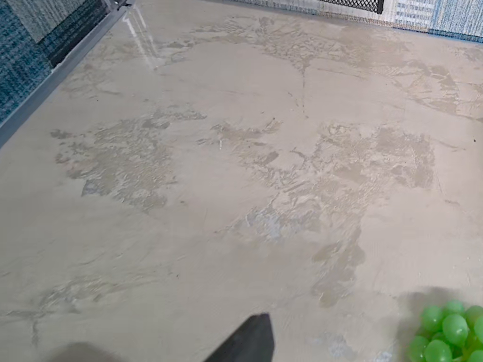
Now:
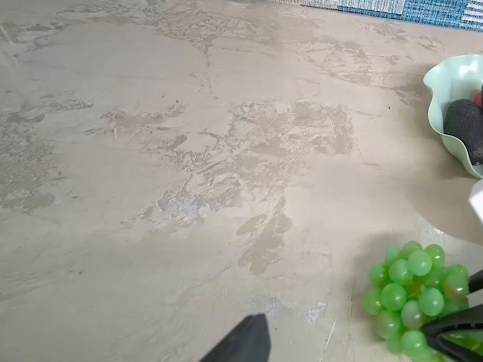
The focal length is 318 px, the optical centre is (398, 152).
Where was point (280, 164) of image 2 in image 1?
[360, 191]
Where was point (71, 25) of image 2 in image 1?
[198, 43]
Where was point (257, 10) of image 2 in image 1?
[352, 32]
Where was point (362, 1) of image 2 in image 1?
[454, 24]
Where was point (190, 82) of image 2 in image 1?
[287, 101]
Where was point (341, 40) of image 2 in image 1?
[430, 65]
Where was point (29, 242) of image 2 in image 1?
[142, 240]
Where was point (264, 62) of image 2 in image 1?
[354, 84]
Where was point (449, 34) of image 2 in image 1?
out of view
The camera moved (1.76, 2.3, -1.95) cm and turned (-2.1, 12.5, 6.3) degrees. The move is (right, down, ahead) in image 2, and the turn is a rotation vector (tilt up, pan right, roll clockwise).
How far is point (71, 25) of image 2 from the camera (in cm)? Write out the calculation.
In image 1: (198, 43)
Lens distortion: small, but non-square pixels can throw off triangulation
Estimated depth ≈ 37.8 cm
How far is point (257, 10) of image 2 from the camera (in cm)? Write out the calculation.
In image 1: (352, 32)
Lens distortion: small, but non-square pixels can throw off triangulation
Estimated depth ≈ 50.3 cm
